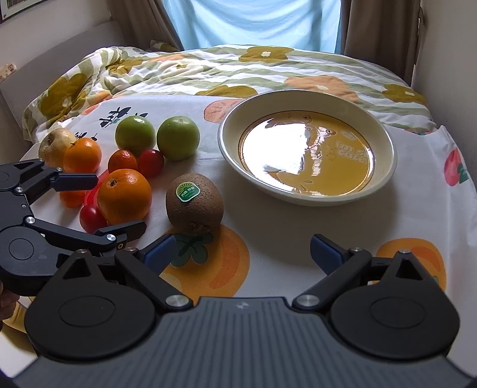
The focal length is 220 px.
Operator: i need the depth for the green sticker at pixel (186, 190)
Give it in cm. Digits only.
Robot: 18.1
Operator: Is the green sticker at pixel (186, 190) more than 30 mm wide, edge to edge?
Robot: No.
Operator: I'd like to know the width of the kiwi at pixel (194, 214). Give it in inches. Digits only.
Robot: 1.9
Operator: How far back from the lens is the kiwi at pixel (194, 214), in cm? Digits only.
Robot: 17.1
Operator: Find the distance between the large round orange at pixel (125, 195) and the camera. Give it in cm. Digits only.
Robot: 18.3
